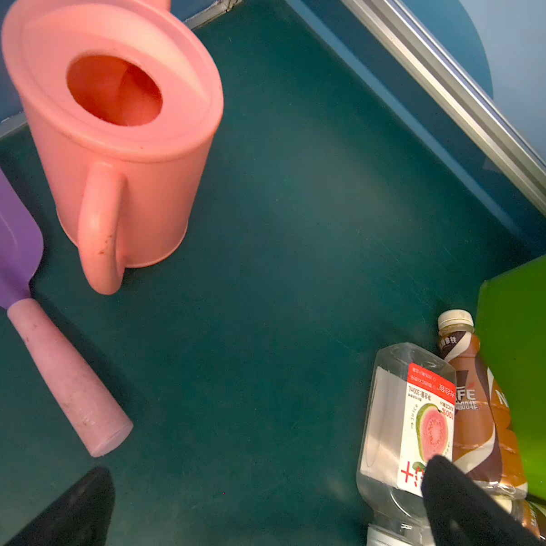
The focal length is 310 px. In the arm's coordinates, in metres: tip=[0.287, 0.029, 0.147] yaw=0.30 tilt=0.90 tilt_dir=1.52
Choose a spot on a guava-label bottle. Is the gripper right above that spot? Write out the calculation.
Guava-label bottle: pixel (399, 415)
Spot straight below the gripper: (181, 451)
Gap right in the picture ≈ 0.161 m
Gap up in the picture ≈ 0.020 m
Picture right, in the arm's axes = (cos(yaw), sin(yaw)) = (cos(0.30), sin(0.30)) = (0.955, 0.296)
Picture up, in the arm's axes = (-sin(yaw), cos(yaw)) = (-0.296, 0.955)
Move = gap right × picture right + gap up × picture up = 0.161 × (0.955, 0.296) + 0.020 × (-0.296, 0.955) = (0.148, 0.067) m
New position = tip + move = (0.287, 0.029) + (0.148, 0.067) = (0.435, 0.096) m
Distance to move = √(0.148² + 0.067²) = 0.162 m
Lined up (within 0.02 m)? 0.162 ≥ 0.02, so no
